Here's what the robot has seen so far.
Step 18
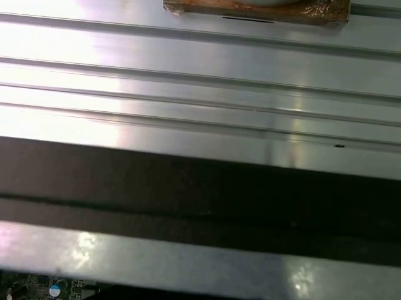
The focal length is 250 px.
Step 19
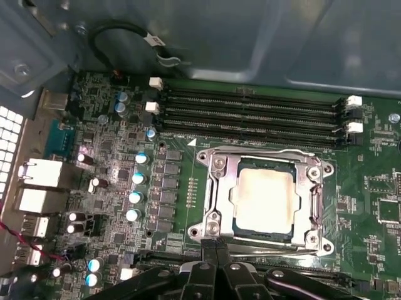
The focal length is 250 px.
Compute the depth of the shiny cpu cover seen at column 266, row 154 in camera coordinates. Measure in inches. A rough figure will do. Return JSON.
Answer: {"result_in": 7}
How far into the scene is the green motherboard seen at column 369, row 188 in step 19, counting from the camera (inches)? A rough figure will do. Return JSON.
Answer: {"result_in": 7}
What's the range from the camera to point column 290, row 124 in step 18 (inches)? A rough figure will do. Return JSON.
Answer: {"result_in": 8}
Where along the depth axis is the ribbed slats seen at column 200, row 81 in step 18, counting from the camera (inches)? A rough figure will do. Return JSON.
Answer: {"result_in": 9}
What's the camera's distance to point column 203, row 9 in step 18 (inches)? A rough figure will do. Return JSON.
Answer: {"result_in": 8}
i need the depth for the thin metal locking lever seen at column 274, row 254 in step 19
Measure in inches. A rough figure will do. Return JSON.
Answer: {"result_in": 7}
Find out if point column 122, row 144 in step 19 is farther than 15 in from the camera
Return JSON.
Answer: {"result": false}
